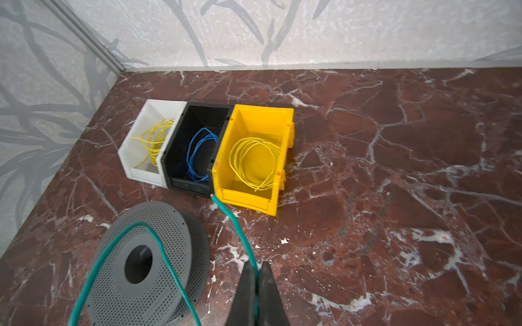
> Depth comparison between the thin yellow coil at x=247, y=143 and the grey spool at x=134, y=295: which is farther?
The thin yellow coil.
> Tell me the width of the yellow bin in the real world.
12.3 centimetres.
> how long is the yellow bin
18.2 centimetres.
